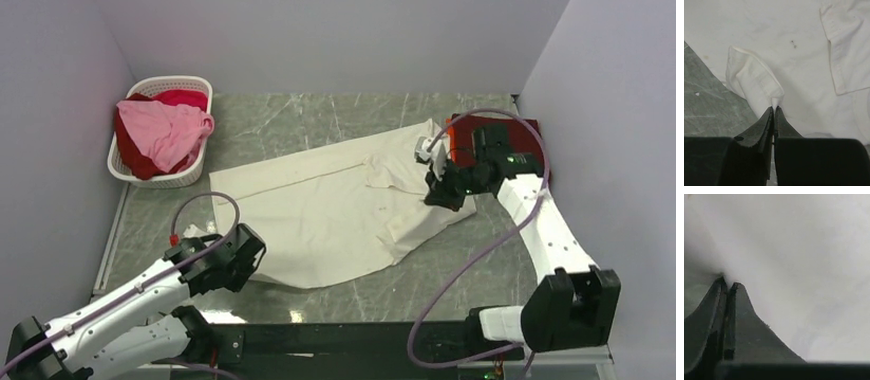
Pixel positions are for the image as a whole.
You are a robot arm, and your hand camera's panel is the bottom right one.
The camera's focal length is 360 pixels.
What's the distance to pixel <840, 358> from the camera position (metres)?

The z-distance from the camera to pixel <840, 358> is 0.33 metres.

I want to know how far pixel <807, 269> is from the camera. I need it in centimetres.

From where the picture was taken, pixel <807, 269> is about 26 centimetres away.

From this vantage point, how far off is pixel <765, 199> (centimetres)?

In this image, the depth of pixel <765, 199> is roughly 21 centimetres.

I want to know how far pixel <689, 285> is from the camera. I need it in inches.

The z-distance from the camera to pixel <689, 285> is 9 inches.

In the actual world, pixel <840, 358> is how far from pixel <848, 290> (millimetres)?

In the real scene, pixel <840, 358> and pixel <848, 290> are separated by 76 millimetres, point to point.

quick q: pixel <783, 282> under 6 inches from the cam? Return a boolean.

False

